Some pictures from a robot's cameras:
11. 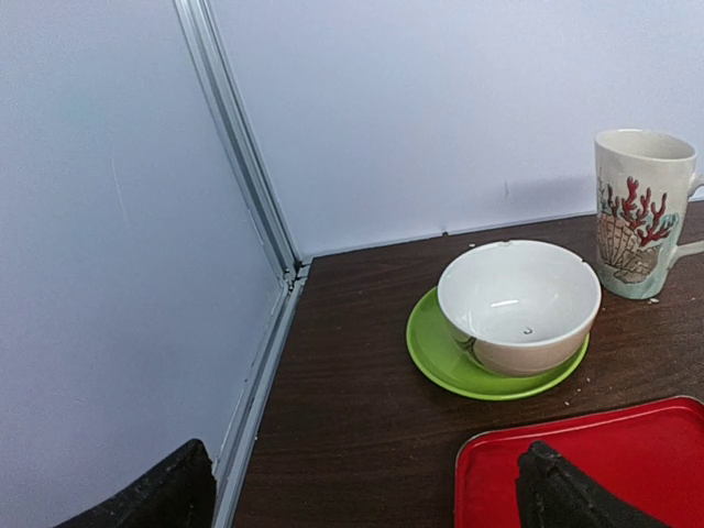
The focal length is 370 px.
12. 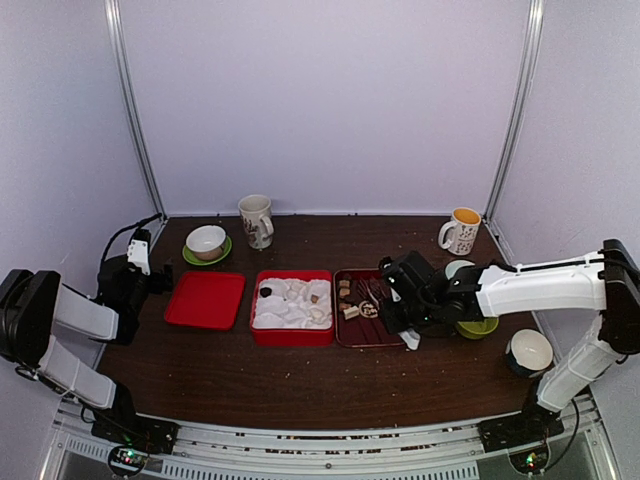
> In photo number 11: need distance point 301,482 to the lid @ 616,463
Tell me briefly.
Around 21.1cm.
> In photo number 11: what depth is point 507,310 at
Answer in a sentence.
The depth is 29.0cm.
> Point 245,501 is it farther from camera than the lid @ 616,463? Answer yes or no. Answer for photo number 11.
Yes.
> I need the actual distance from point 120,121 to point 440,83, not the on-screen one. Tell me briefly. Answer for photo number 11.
About 33.7cm.
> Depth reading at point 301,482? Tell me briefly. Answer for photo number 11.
About 22.8cm.
